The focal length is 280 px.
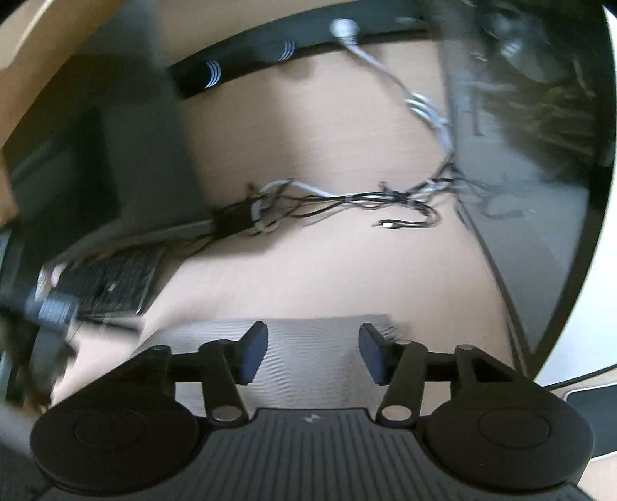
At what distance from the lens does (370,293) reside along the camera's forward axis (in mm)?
355

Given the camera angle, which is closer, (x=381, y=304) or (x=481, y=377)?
(x=481, y=377)

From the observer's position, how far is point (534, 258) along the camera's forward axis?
177 mm

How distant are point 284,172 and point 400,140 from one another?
0.236 meters

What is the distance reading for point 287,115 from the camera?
487mm

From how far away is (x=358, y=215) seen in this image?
0.516 metres

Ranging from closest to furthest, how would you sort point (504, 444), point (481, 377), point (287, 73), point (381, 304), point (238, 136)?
point (504, 444) < point (481, 377) < point (381, 304) < point (287, 73) < point (238, 136)

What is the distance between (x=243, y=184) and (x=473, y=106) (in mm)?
470

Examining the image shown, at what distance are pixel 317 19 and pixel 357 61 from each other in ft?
0.339

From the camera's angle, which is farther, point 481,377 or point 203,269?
point 203,269

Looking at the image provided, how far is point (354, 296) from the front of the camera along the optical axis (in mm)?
359

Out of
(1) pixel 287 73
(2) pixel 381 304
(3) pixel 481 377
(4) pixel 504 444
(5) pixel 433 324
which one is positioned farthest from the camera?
(1) pixel 287 73

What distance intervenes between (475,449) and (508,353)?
259 mm

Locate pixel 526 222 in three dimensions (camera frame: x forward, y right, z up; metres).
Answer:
(0.190, 0.177, 0.032)

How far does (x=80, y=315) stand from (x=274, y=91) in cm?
60.7

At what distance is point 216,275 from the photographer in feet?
1.553

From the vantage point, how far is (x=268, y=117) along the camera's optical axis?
0.494 meters

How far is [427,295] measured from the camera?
1.074 ft

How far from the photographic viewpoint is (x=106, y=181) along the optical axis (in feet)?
1.285

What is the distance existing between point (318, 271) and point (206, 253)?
9.99 inches

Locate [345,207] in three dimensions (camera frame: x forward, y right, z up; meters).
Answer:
(0.547, 0.062, 0.103)

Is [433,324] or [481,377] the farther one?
[433,324]

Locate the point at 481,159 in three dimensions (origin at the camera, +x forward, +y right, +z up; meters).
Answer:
(0.288, 0.202, 0.122)
